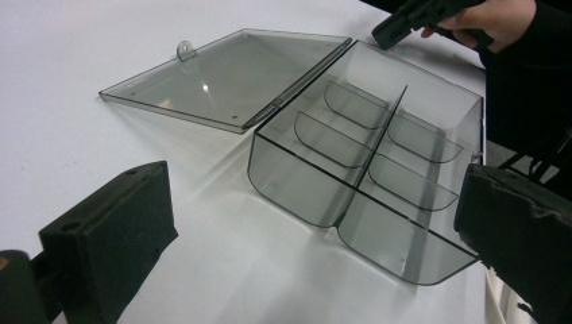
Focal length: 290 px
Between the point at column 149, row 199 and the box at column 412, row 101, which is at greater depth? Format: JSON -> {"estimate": "box at column 412, row 101"}
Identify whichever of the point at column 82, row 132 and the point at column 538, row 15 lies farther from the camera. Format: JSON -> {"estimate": "point at column 538, row 15"}
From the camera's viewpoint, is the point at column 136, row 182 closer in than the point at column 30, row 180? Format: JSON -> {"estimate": true}
